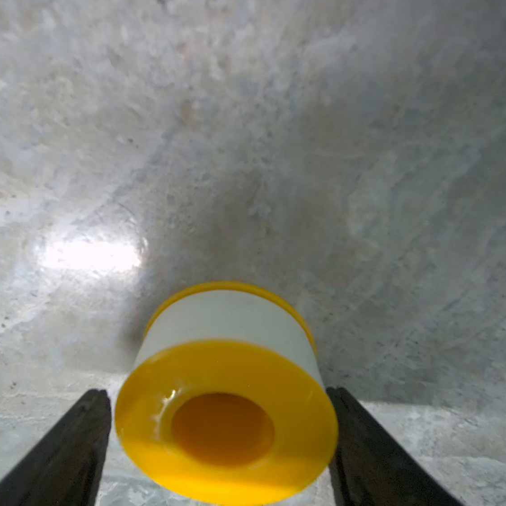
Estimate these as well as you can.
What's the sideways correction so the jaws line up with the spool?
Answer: Right by 0.7 cm.
